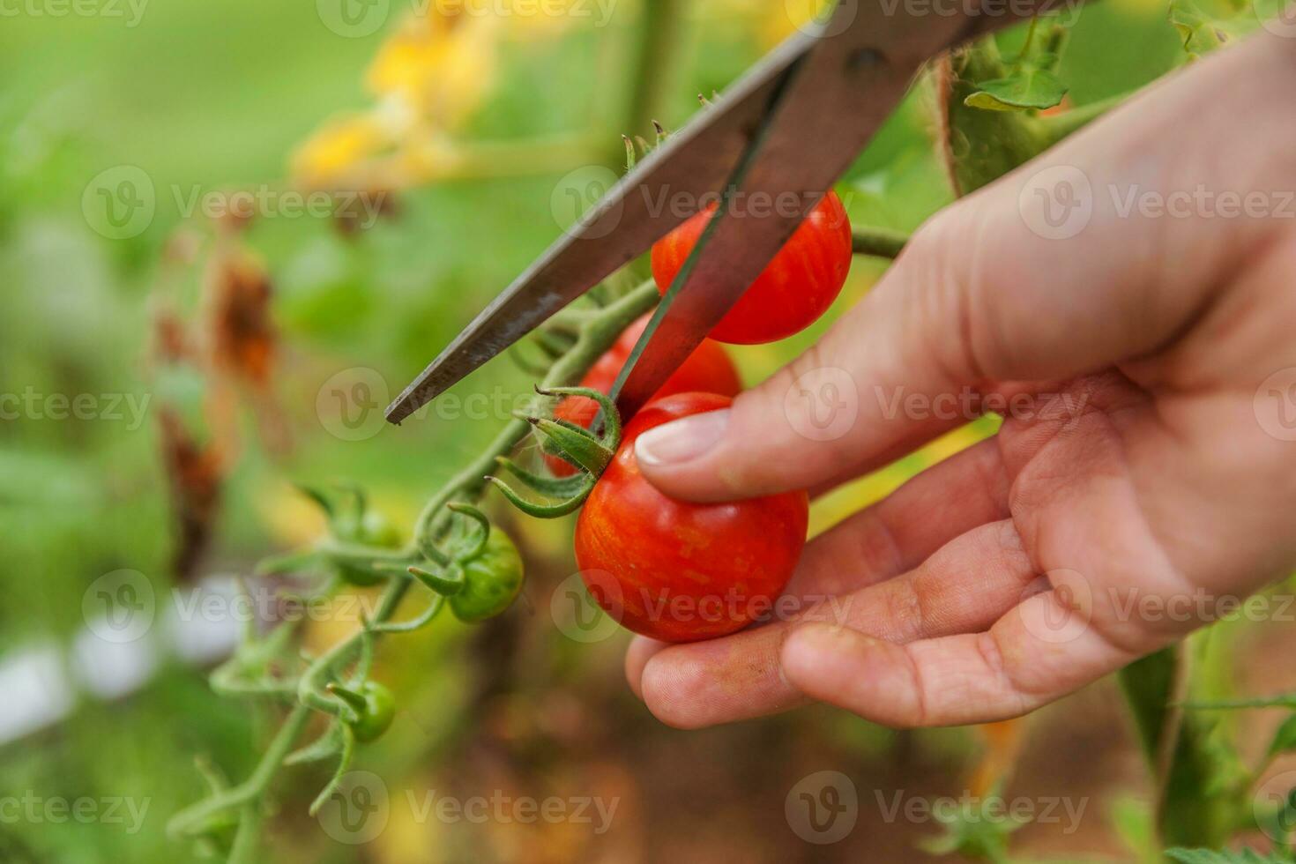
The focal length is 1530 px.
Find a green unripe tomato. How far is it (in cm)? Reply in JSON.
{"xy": [488, 580], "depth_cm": 28.9}
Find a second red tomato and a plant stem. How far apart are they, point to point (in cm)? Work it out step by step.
Second red tomato: at (779, 280), depth ~ 27.0 cm
Plant stem: at (518, 430), depth ~ 29.1 cm
Difference in the image plane ~ 5.4 cm
Depth difference = 29.1 - 27.0 = 2.1 cm
Total distance = sqrt(difference in the image plane**2 + depth difference**2) = sqrt(5.4**2 + 2.1**2) = 5.8 cm
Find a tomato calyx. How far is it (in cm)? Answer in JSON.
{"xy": [570, 452], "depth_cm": 27.9}
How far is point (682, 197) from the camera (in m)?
0.26
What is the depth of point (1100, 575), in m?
0.28
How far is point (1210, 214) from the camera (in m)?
0.25
